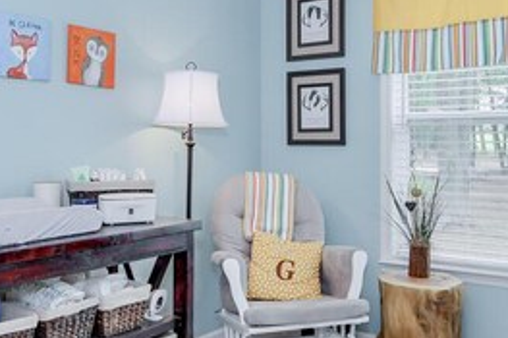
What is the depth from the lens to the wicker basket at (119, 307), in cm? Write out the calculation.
Edge pixels: (96, 335), (148, 285)
Physical size across the line of sight ≈ 27.8 cm
Size in the image = sqrt((148 - 96)^2 + (335 - 285)^2) = 72 px
Focal length ≈ 640 px
Distance from the camera = focal length * physical size / size in the image = 640 * 27.8 / 72 = 247.1 cm
